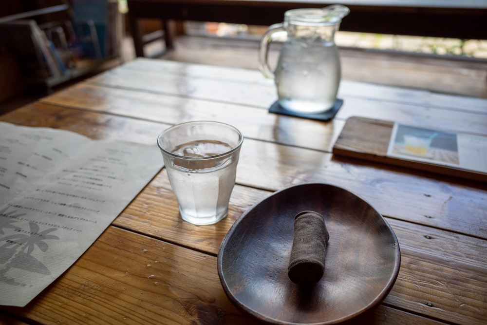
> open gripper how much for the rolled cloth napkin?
3.2 cm
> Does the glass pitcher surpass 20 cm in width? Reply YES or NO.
NO
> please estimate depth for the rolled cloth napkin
47.2 cm
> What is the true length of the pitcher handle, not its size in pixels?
8.0 cm
